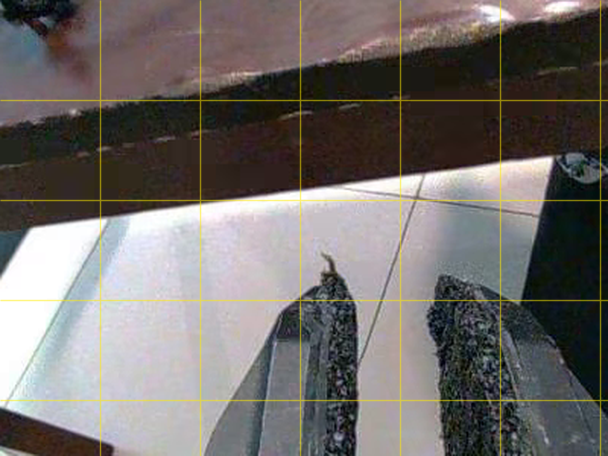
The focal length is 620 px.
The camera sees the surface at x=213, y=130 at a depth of 17.9 centimeters.
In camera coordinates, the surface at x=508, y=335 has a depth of 8.3 centimeters.
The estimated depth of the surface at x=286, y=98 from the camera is 16.6 centimeters.
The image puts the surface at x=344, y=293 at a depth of 10.1 centimeters.
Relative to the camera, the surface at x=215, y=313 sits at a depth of 99.6 centimeters.
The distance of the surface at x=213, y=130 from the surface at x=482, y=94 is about 7.7 centimeters.
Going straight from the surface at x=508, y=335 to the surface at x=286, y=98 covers 10.3 centimeters.
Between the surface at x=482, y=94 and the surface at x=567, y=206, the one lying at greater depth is the surface at x=567, y=206.
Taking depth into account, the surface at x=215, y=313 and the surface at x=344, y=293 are 91.7 centimeters apart.
